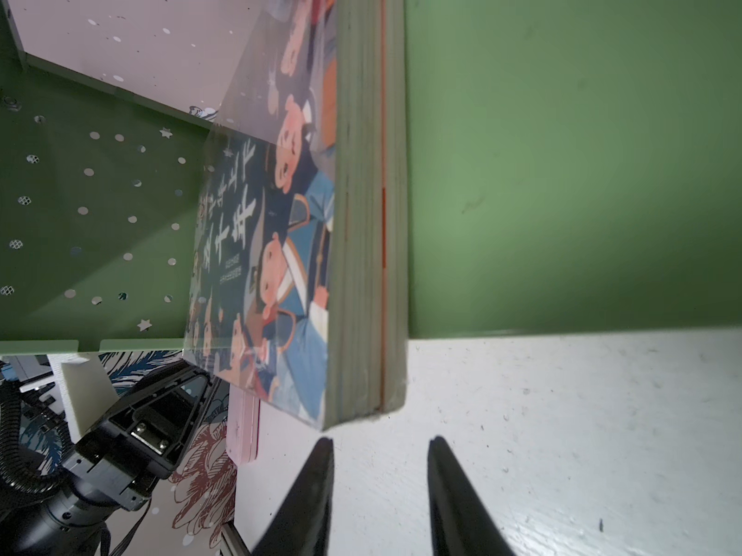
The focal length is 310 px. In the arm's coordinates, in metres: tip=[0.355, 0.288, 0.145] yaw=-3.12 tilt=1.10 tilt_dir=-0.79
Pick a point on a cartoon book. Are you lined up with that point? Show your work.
Cartoon book: pixel (296, 321)
Going straight down, the gripper lands at: (568, 406)
Gap right in the picture ~ -0.001 m
Gap up in the picture ~ 0.035 m
Picture right, in the arm's axes = (cos(yaw), sin(yaw)) = (cos(-3.12), sin(-3.12)) = (-1.000, -0.022)
Picture up, in the arm's axes = (-sin(yaw), cos(yaw)) = (0.022, -1.000)
Move = gap right * picture right + gap up * picture up = -0.001 * (-1.000, -0.022) + 0.035 * (0.022, -1.000) = (0.002, -0.035) m
Goal = tip + move = (0.355, 0.288) + (0.002, -0.035) = (0.357, 0.253) m
Length of the move = sqrt(0.002**2 + (-0.035)**2) = 0.035 m
Lined up (within 0.02 m)? 0.035 >= 0.02, so no
